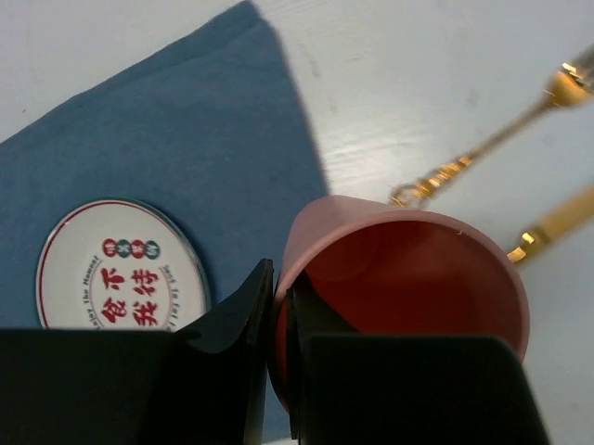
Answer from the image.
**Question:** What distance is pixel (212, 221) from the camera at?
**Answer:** 32.7 cm

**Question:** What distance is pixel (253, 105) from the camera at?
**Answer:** 31.1 cm

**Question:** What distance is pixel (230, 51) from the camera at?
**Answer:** 31.5 cm

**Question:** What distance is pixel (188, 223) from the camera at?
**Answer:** 33.2 cm

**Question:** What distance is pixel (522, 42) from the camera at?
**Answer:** 25.9 cm

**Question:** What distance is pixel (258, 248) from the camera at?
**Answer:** 31.8 cm

